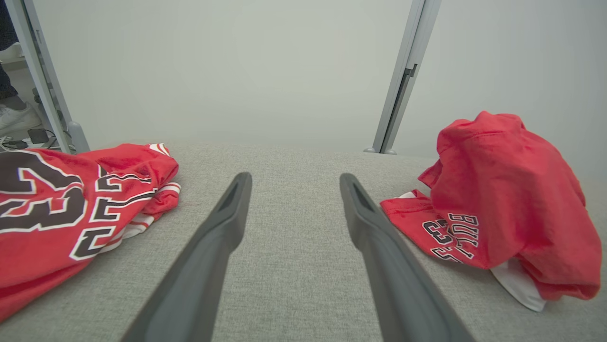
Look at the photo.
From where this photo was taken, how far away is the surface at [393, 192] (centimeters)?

~32.2 centimeters.

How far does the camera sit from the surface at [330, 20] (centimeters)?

~58.2 centimeters.

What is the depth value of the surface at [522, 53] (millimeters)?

~601 millimeters.

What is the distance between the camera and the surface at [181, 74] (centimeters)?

~65.7 centimeters.

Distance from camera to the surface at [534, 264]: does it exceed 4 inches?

Yes.

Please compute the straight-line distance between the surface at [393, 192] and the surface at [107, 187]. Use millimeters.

~328 millimeters.

